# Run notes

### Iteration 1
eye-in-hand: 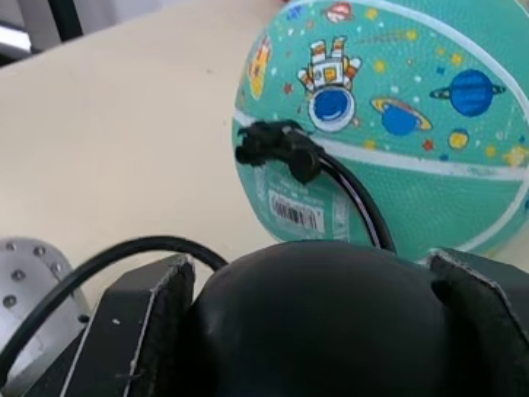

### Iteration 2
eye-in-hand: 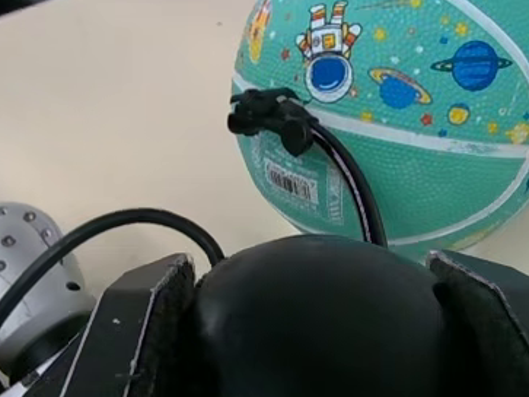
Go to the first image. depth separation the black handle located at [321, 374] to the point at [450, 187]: 6.6 inches
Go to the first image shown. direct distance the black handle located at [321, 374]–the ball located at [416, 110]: 7.1 inches
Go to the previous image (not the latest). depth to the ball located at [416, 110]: 9.2 inches
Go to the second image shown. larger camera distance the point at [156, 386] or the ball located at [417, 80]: the ball located at [417, 80]
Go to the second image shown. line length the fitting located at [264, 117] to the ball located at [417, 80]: 2.2 inches
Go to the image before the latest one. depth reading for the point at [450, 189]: 9.3 inches
